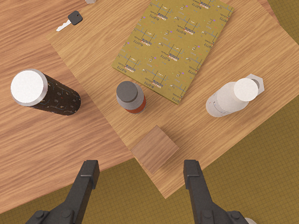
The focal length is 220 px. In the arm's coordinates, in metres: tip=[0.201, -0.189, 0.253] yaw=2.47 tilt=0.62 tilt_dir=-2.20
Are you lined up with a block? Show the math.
Block: at (154, 149)
Where the gripper would land, going straight down: (151, 152)
Offset right in the picture ≈ 0.006 m
Offset up in the picture ≈ 0.004 m
Picture right, in the arm's axes = (cos(yaw), sin(yaw)) = (cos(2.47), sin(2.47)) = (-0.783, 0.622)
Picture up, in the arm's axes = (-sin(yaw), cos(yaw)) = (-0.622, -0.783)
Move = offset right × picture right + offset up × picture up = 0.006 × (-0.783, 0.622) + 0.004 × (-0.622, -0.783) = (-0.007, 0.001) m
Target = tip + move = (0.201, -0.189) + (-0.007, 0.001) = (0.194, -0.188) m
Distance to move = √((-0.007)² + 0.001²) = 0.007 m
Lined up (within 0.02 m)? 0.007 < 0.02, so yes
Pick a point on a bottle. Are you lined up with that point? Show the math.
Bottle: at (130, 97)
Where the gripper would land, going straight down: (151, 152)
Offset right in the picture ≈ -0.026 m
Offset up in the picture ≈ 0.080 m
Picture right, in the arm's axes = (cos(yaw), sin(yaw)) = (cos(2.47), sin(2.47)) = (-0.783, 0.622)
Picture up, in the arm's axes = (-sin(yaw), cos(yaw)) = (-0.622, -0.783)
Move = offset right × picture right + offset up × picture up = -0.026 × (-0.783, 0.622) + 0.080 × (-0.622, -0.783) = (-0.029, -0.079) m
Target = tip + move = (0.201, -0.189) + (-0.029, -0.079) = (0.172, -0.268) m
Distance to move = √((-0.029)² + (-0.079)²) = 0.084 m
Lined up (within 0.02 m)? 0.084 ≥ 0.02, so no
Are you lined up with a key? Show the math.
Key: at (71, 20)
Where the gripper would land, going straight down: (151, 152)
Offset right in the picture ≈ -0.163 m
Offset up in the picture ≈ 0.261 m
Picture right, in the arm's axes = (cos(yaw), sin(yaw)) = (cos(2.47), sin(2.47)) = (-0.783, 0.622)
Picture up, in the arm's axes = (-sin(yaw), cos(yaw)) = (-0.622, -0.783)
Move = offset right × picture right + offset up × picture up = -0.163 × (-0.783, 0.622) + 0.261 × (-0.622, -0.783) = (-0.035, -0.306) m
Target = tip + move = (0.201, -0.189) + (-0.035, -0.306) = (0.166, -0.495) m
Distance to move = √((-0.035)² + (-0.306)²) = 0.308 m
Lined up (within 0.02 m)? 0.308 ≥ 0.02, so no
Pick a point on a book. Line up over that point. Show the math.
Book: at (171, 44)
Where the gripper would land, going straight down: (151, 152)
Offset right in the picture ≈ 0.039 m
Offset up in the picture ≈ 0.200 m
Picture right, in the arm's axes = (cos(yaw), sin(yaw)) = (cos(2.47), sin(2.47)) = (-0.783, 0.622)
Picture up, in the arm's axes = (-sin(yaw), cos(yaw)) = (-0.622, -0.783)
Move = offset right × picture right + offset up × picture up = 0.039 × (-0.783, 0.622) + 0.200 × (-0.622, -0.783) = (-0.155, -0.132) m
Target = tip + move = (0.201, -0.189) + (-0.155, -0.132) = (0.046, -0.321) m
Distance to move = √((-0.155)² + (-0.132)²) = 0.204 m
Lined up before moving (within 0.02 m)? 0.204 ≥ 0.02, so no
